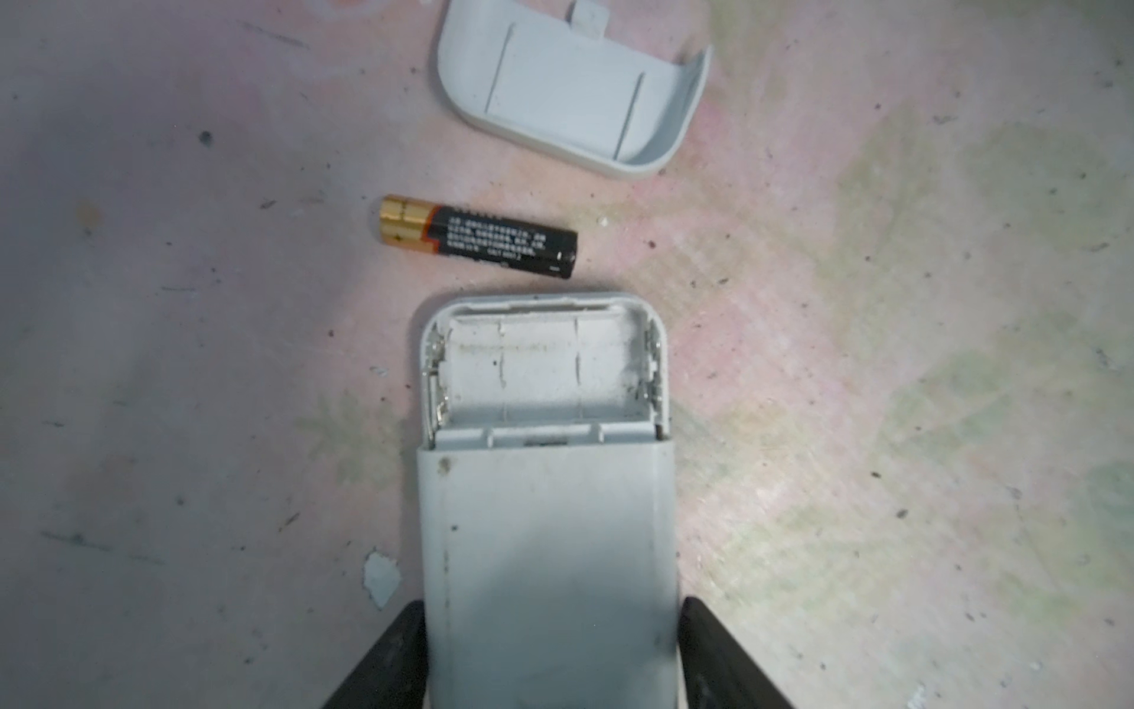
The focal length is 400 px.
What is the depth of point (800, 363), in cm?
9.8
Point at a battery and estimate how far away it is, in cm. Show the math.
Position in the image: (419, 225)
Opposite edges: (380, 217), (575, 255)
Apparent size = sqrt((575 - 380)**2 + (255 - 217)**2) = 199 px
Actual size ~ 4.4 cm
Distance = focal length * actual size / apparent size = 400 * 4.4 / 199 = 8.8 cm
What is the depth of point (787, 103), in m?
0.096
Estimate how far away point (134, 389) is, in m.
0.096
